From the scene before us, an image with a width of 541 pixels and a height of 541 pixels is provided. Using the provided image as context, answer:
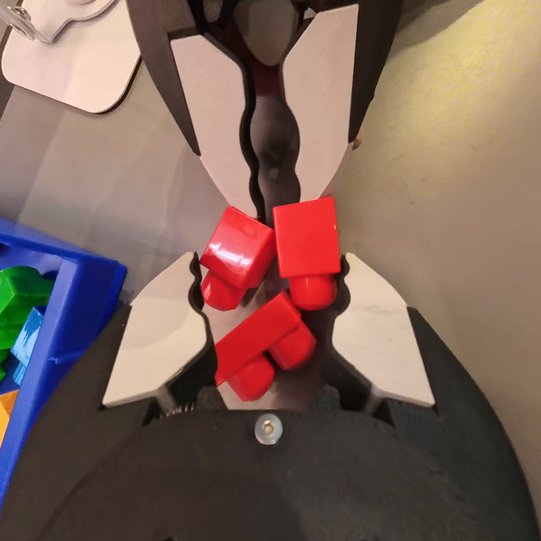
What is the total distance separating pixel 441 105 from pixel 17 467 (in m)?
0.228

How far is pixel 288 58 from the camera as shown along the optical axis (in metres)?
0.084

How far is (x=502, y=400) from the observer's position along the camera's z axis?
0.120 metres

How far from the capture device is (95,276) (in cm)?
14.0

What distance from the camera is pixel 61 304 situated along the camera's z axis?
129 mm

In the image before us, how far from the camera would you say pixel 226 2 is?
8.0 centimetres

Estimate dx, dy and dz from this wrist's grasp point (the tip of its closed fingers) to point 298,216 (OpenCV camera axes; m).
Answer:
(0.015, -0.017, -0.027)

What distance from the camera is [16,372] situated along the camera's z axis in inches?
6.37

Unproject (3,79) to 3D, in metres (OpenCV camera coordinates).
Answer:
(-0.276, -0.197, 0.235)

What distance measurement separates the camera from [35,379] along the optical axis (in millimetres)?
130

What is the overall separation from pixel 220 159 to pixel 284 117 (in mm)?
81

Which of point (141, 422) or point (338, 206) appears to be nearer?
point (141, 422)

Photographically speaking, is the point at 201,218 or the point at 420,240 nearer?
the point at 420,240

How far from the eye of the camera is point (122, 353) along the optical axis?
0.069m

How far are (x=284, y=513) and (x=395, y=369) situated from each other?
0.045 m

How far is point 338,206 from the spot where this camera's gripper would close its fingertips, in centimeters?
5.5

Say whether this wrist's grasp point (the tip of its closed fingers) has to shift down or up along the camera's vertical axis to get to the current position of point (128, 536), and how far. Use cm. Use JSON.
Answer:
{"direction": "down", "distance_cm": 5.3}

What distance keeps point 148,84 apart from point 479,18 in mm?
233

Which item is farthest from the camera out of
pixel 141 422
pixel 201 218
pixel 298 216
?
pixel 201 218

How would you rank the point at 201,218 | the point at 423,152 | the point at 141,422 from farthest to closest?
1. the point at 201,218
2. the point at 423,152
3. the point at 141,422

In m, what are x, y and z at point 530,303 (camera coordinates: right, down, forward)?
(0.138, 0.017, 0.120)

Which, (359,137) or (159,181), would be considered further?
(159,181)

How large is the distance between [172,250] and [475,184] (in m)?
0.200

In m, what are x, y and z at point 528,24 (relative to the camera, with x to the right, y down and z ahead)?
(0.146, -0.140, 0.129)

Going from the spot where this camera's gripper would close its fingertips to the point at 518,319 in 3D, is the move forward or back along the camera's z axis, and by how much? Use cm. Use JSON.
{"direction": "back", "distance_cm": 2.2}

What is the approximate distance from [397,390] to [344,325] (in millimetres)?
24

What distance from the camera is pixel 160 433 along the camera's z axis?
0.048m
